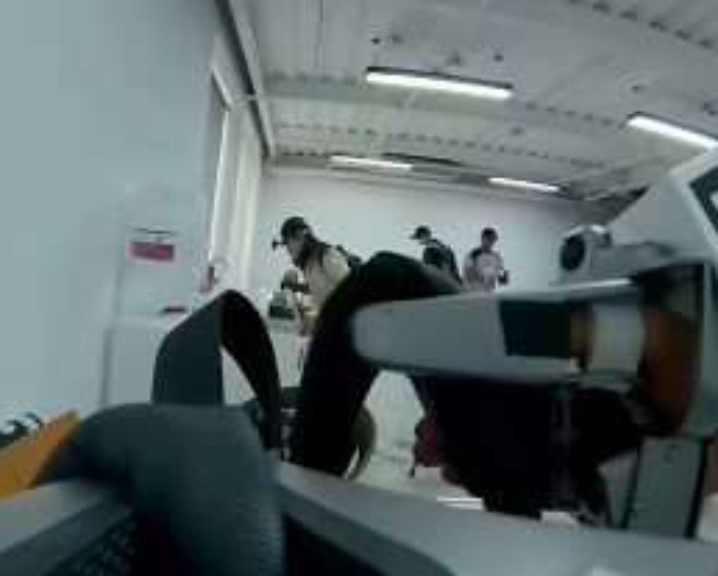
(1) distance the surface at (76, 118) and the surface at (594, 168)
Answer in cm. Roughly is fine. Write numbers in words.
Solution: six hundred nineteen centimetres
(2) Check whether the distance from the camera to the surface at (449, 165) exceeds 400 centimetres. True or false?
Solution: true
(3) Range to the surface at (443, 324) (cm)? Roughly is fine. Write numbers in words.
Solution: fifteen centimetres
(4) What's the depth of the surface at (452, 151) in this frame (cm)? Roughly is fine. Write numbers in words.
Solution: five hundred twenty-nine centimetres
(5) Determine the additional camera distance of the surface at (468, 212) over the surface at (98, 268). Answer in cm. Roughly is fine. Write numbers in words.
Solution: four hundred fifty-six centimetres
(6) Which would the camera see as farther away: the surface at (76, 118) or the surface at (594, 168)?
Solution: the surface at (594, 168)
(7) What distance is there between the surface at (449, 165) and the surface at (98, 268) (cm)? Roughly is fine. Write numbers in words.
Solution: four hundred ninety-four centimetres
